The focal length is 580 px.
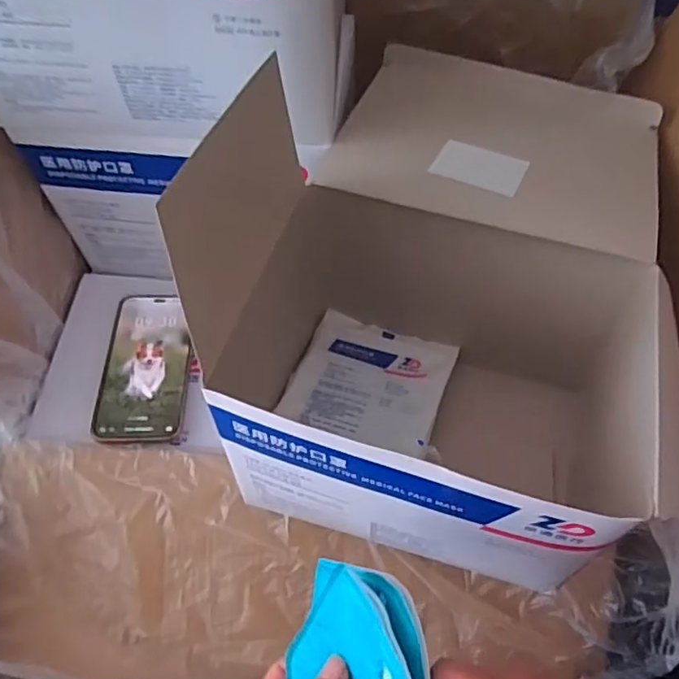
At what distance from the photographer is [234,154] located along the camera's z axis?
34.6 centimetres

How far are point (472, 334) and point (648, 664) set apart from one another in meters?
0.325

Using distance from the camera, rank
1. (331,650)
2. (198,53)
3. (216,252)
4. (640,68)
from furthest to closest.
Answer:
(640,68)
(198,53)
(216,252)
(331,650)

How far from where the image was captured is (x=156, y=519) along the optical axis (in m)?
0.501

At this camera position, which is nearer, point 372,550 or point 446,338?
point 372,550

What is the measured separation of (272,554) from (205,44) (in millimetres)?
393

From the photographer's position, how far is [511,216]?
44.9 centimetres

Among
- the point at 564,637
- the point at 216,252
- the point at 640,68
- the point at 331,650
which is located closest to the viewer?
the point at 331,650

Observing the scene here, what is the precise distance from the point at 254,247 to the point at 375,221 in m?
0.138

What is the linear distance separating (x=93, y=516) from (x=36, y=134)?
311 mm

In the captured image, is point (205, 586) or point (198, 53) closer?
point (198, 53)

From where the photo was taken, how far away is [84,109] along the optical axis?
18.52 inches

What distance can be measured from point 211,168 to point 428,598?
38.6 cm

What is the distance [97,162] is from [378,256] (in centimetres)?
24.9

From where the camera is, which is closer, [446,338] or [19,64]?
[19,64]

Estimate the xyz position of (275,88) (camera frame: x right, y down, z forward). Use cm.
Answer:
(-3.8, -15.5, 37.9)

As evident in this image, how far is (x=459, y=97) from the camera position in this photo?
53.7 centimetres

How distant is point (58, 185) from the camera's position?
56.0cm

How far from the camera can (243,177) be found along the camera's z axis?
36.3 cm

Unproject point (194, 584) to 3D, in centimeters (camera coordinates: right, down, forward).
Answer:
(-12.4, 21.2, 50.5)

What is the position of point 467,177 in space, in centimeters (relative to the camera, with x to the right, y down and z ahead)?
(10.2, -12.6, 45.9)

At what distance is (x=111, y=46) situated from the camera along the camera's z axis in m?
0.427

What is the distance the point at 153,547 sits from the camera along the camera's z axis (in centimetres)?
50.4
